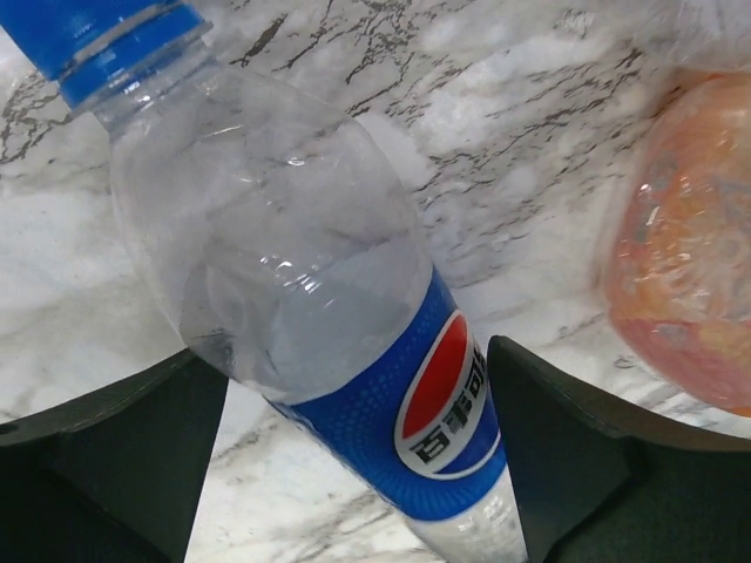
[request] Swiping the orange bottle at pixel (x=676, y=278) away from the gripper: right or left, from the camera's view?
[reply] right
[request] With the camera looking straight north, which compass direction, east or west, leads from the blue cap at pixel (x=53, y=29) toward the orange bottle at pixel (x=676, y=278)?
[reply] east
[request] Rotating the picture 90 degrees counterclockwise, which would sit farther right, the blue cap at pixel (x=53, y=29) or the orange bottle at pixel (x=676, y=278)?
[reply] the orange bottle
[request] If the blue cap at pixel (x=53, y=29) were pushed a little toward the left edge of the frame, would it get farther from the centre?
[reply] yes
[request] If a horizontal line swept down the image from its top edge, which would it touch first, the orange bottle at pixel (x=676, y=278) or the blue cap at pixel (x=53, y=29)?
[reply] the blue cap
